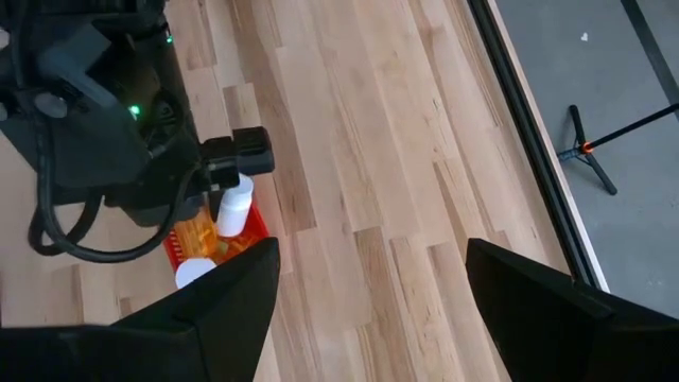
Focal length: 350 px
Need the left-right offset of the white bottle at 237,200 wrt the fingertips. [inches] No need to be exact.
5 to the left
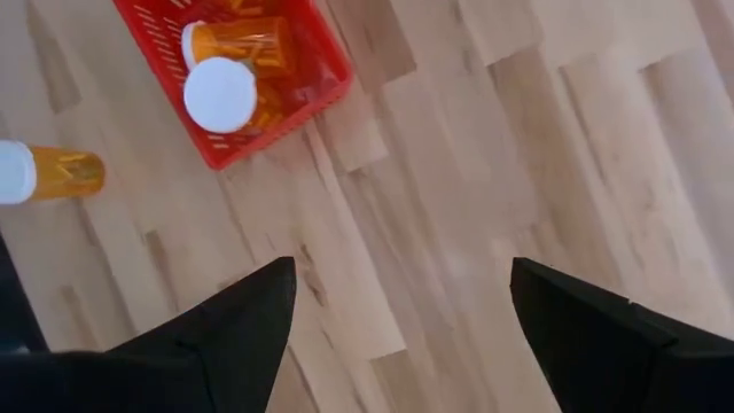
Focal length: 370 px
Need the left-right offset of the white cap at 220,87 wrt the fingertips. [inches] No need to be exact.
4 to the left
